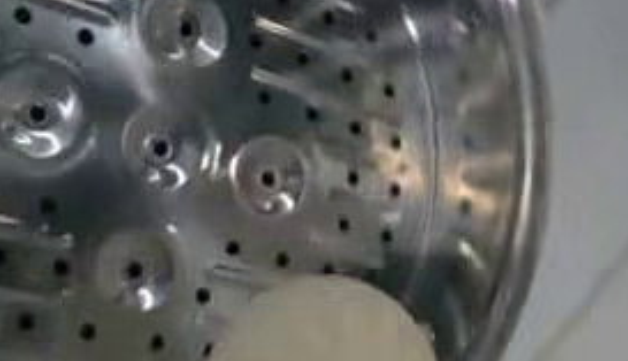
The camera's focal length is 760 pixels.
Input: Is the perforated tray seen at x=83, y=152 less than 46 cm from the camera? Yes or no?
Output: Yes
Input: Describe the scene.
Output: A shiny, round metal piece with many small holes and several raised round dimples fills most of the view. A smooth, pale, rounded object is partly visible at the bottom edge. A plain light gray surface shows on the right.
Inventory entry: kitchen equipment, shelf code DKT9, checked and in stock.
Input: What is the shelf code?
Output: The shelf code is DKT9.
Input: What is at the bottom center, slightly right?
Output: A pale, rounded, cream-colored object
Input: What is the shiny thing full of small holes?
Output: A perforated metal steamer or tray
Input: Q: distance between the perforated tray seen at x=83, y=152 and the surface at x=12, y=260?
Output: 5.1 cm
